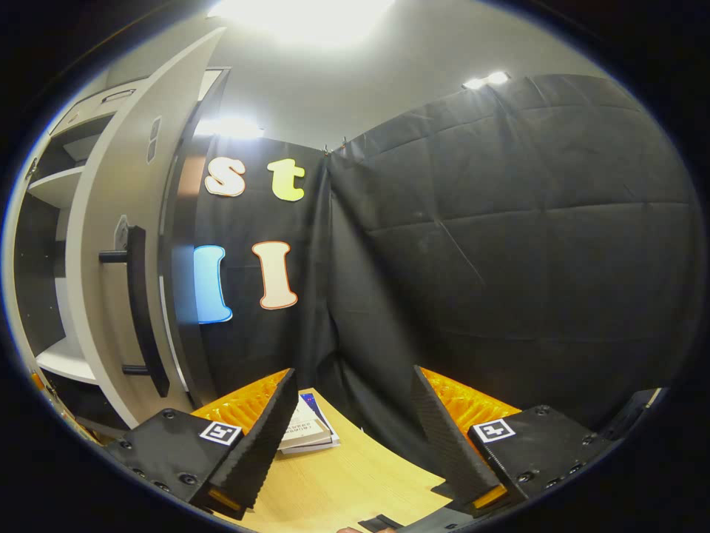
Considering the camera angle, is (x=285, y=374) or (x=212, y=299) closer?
(x=285, y=374)

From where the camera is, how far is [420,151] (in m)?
0.74

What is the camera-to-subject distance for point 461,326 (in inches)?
24.18

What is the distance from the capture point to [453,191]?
0.64 m

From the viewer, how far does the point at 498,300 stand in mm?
534

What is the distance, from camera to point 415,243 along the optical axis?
29.60 inches

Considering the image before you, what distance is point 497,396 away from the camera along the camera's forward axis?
0.50 m

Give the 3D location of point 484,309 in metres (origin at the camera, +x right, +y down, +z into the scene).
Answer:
(0.354, 0.129, 0.563)

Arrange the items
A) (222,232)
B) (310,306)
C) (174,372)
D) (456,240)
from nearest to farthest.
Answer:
(174,372) < (456,240) < (222,232) < (310,306)

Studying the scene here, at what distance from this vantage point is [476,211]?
1.919 ft

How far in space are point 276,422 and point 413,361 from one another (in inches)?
30.00

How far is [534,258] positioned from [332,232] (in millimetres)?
892

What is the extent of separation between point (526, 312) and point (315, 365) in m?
0.94

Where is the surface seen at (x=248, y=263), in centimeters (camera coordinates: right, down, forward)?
(-42.2, -1.3, 87.0)

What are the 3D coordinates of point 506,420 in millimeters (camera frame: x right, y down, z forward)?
(60, 68, 59)

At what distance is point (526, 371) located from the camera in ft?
1.48

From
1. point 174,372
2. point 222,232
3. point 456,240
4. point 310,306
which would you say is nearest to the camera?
point 174,372

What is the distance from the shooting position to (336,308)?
1040 mm

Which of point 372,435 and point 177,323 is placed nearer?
point 177,323

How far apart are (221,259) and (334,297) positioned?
52.9 cm

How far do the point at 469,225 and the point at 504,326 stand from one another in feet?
1.09

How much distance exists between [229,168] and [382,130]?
71.3cm

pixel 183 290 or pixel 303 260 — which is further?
pixel 303 260
